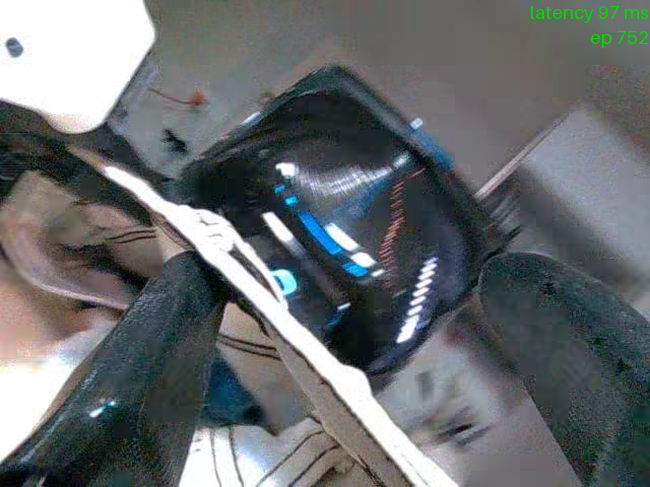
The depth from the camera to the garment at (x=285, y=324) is 8.3 centimeters.
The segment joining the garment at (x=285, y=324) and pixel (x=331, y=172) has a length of 58.7 centimeters.
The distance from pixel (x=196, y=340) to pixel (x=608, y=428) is 7.2 centimeters.
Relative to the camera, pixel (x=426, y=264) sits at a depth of 67.5 centimeters.
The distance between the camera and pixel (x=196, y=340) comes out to 7.8 centimeters.
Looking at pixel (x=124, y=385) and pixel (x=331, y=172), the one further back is pixel (x=331, y=172).
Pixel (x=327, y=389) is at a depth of 8.0 centimeters.
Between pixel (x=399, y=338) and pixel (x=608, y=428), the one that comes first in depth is pixel (x=608, y=428).
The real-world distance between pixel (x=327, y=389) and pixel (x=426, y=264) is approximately 61.8 centimeters.
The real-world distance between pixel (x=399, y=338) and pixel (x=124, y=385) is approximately 63.2 centimeters.
